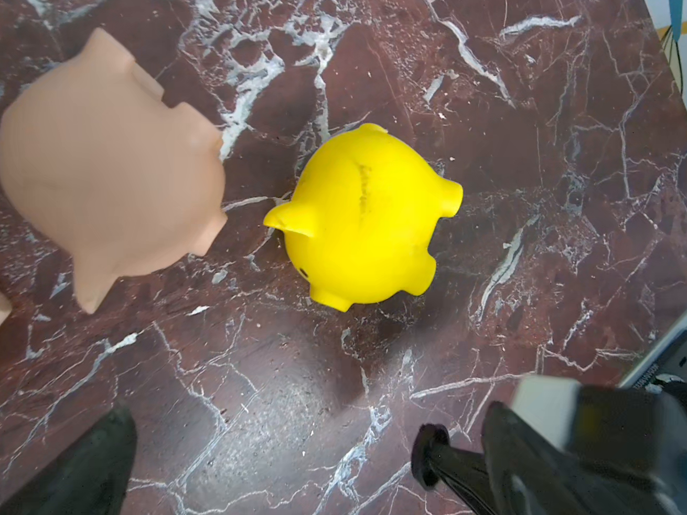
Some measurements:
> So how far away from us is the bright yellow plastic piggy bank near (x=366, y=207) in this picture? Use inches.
Looks like 8 inches.
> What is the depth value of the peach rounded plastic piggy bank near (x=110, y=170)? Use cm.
Depth: 16 centimetres.
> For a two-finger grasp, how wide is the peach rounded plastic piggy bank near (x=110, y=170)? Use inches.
4 inches, roughly.
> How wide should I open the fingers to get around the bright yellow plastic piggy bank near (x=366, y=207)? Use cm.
Around 10 centimetres across.
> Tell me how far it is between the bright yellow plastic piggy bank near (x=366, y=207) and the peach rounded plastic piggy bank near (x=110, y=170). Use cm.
13 centimetres or so.
